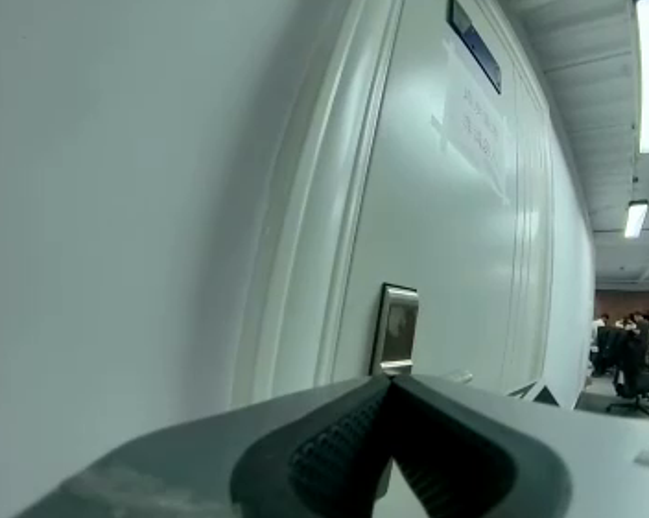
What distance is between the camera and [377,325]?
348mm

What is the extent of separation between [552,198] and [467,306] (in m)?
0.787

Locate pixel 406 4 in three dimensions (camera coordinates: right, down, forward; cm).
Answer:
(12.2, -43.2, 34.6)

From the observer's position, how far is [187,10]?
0.592ft

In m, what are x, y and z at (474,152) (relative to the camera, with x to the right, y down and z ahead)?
(0.300, -0.216, 0.482)

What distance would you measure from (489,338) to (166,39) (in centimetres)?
71.6

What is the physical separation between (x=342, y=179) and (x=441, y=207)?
0.212 m

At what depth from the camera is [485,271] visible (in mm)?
520

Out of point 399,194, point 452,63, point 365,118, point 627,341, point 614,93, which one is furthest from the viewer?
point 627,341

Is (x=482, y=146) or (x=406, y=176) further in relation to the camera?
(x=482, y=146)

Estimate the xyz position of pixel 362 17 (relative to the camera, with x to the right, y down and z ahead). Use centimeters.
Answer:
(3.6, -30.6, 27.7)

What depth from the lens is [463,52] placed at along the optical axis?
1.492 ft

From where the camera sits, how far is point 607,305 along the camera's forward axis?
2748mm

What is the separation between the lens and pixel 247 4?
0.208m

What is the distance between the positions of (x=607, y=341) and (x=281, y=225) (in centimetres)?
368.0

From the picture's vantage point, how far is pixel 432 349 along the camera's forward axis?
1.392 ft

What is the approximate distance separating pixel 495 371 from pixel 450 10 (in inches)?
33.49

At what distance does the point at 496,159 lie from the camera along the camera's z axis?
546 millimetres

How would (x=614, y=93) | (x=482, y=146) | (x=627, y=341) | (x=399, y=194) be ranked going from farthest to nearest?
(x=627, y=341), (x=614, y=93), (x=482, y=146), (x=399, y=194)

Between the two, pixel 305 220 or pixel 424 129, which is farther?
pixel 424 129

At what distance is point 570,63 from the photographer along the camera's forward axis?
33.76 inches

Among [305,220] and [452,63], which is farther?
[452,63]

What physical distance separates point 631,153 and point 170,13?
248.2 centimetres
